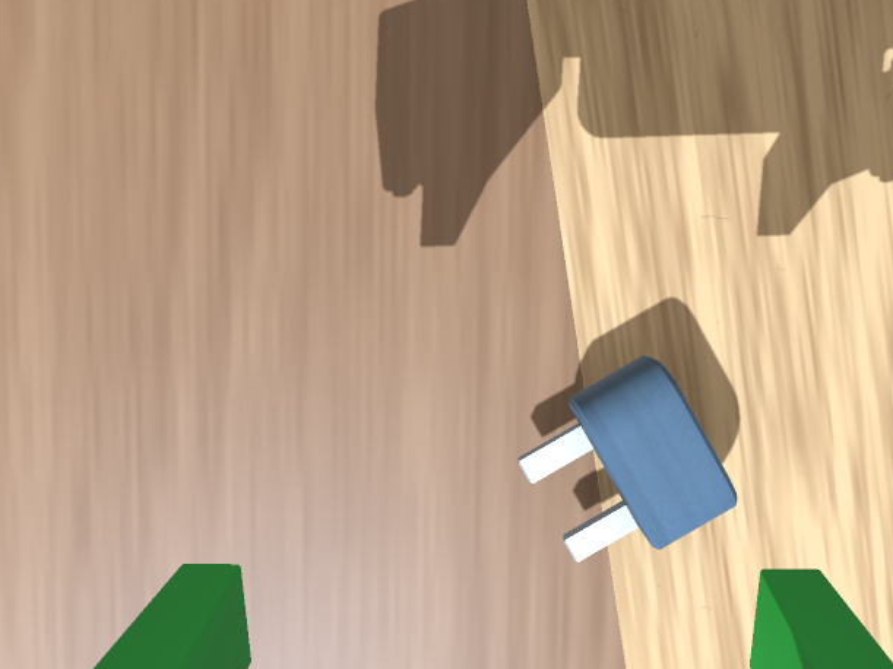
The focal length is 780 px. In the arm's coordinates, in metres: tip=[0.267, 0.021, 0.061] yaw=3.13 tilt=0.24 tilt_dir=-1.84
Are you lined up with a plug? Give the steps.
Plug: pixel (639, 459)
Where the gripper would land: (483, 464)
Gap right in the picture: about 0.034 m
Gap up in the picture: about 0.007 m
Picture right, in the arm's axes = (cos(yaw), sin(yaw)) = (cos(3.13), sin(3.13)) = (-1.000, 0.012)
Picture up, in the arm's axes = (-sin(yaw), cos(yaw)) = (-0.012, -1.000)
Move = gap right * picture right + gap up * picture up = 0.034 * (-1.000, 0.012) + 0.007 * (-0.012, -1.000) = (-0.034, -0.007) m
New position = tip + move = (0.267, 0.021) + (-0.034, -0.007) = (0.233, 0.014) m
Distance to move = sqrt((-0.034)^2 + (-0.007)^2) = 0.035 m
Lined up (within 0.02 m)? 0.035 >= 0.02, so no
